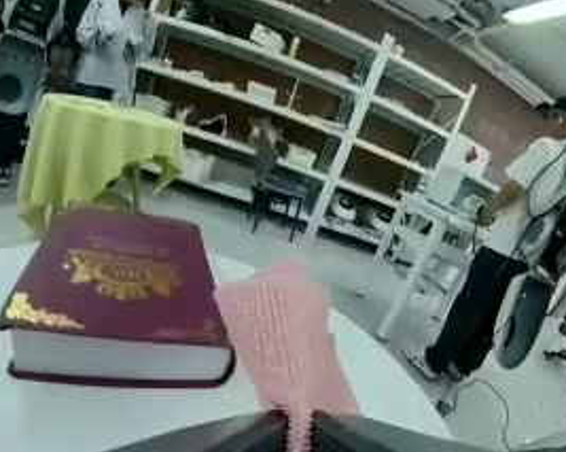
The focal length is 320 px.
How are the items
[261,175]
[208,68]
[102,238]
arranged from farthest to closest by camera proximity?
[208,68]
[261,175]
[102,238]

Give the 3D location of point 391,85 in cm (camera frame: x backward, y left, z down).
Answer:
(-305.4, -108.4, -143.7)

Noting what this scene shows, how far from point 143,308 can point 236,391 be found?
0.317 feet

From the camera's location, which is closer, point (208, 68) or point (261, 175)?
point (261, 175)

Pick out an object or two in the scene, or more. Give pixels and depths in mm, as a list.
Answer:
- cloth (285, 344): 94 mm
- book (119, 300): 212 mm

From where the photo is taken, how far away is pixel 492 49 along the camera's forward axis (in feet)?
10.275

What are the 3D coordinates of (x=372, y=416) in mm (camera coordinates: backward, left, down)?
(-252, -80, 171)

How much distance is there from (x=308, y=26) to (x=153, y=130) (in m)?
2.105

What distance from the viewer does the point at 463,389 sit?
56.57 inches

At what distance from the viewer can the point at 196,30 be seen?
234.0 centimetres

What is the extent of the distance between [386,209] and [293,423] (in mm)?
3308

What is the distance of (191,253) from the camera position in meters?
0.321

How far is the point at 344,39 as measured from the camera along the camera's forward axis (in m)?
2.562

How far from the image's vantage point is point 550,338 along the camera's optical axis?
254.3 centimetres

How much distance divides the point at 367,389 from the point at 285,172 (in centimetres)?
299.5

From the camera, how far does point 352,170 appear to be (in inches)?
125.65

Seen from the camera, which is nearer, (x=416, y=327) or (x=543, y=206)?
(x=543, y=206)

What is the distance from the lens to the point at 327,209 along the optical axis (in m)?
3.043
